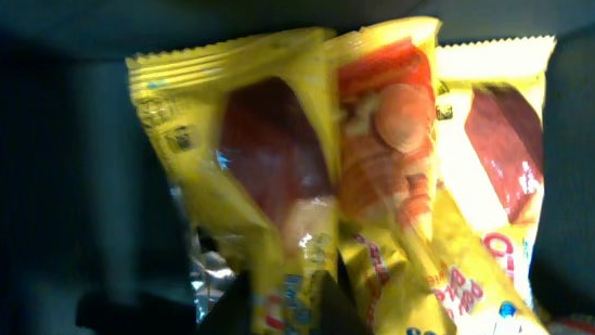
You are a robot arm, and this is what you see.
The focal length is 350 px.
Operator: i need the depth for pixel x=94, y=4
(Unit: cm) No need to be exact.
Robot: 7
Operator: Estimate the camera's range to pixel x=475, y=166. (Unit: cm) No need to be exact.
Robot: 11
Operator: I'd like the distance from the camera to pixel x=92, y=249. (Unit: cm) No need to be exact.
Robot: 11
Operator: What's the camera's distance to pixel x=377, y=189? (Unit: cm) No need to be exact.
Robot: 10
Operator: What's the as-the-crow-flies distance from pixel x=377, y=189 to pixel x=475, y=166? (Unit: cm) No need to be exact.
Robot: 4
